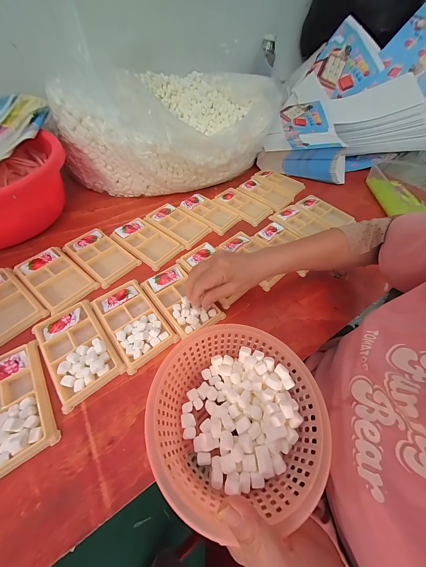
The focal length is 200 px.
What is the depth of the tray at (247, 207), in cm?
50.4
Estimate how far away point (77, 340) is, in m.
0.268
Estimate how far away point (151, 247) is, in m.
0.405
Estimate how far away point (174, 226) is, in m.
0.442
